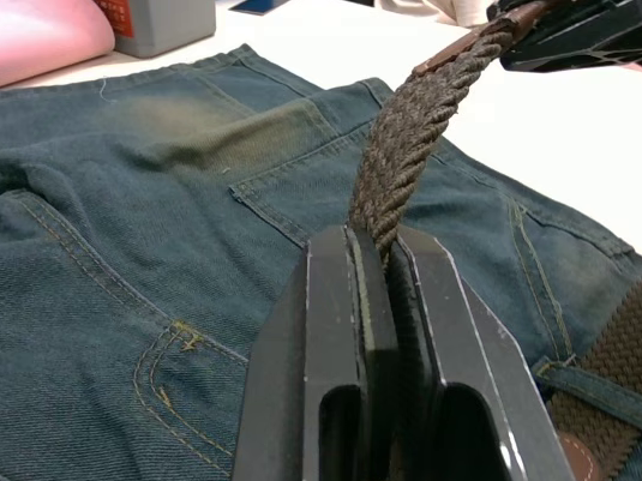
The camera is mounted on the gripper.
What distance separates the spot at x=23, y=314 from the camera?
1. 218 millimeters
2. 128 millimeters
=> 1
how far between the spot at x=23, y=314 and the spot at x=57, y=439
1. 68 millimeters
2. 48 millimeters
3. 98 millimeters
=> 1
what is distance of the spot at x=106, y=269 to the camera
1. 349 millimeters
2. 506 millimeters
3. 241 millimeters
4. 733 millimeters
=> 3
